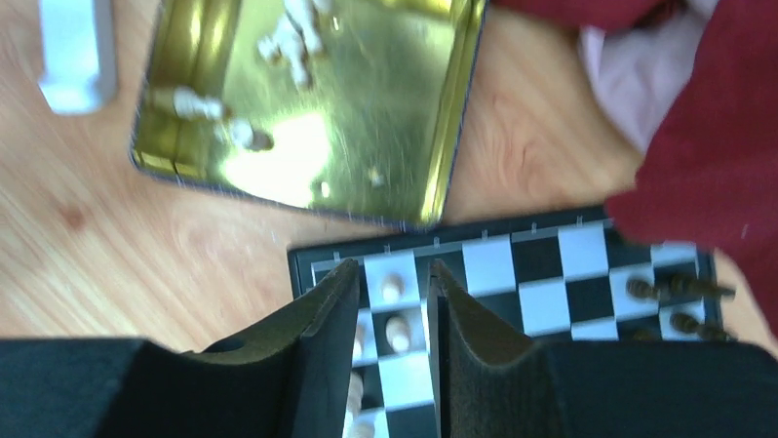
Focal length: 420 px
[request] From where this photo was taken, how far away is the gold tin at pixel <354, 161>?
[reply] 10.9 in
[request] How close are the fingertips to the red garment at pixel <730, 193>, distance-wise?
[reply] 4.9 in
[request] State the lateral offset of the gold tin at pixel <354, 161> with respect to the gripper tips.
[reply] 1.2 in to the left
